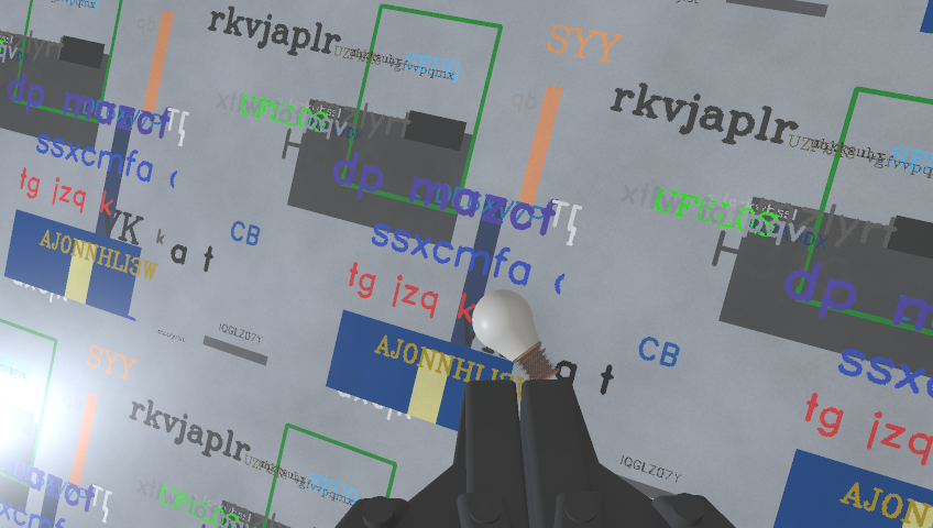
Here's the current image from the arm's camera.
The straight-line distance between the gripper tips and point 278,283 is 23 cm.
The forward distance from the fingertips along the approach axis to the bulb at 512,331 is 13 cm.
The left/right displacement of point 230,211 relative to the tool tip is 12 cm left.
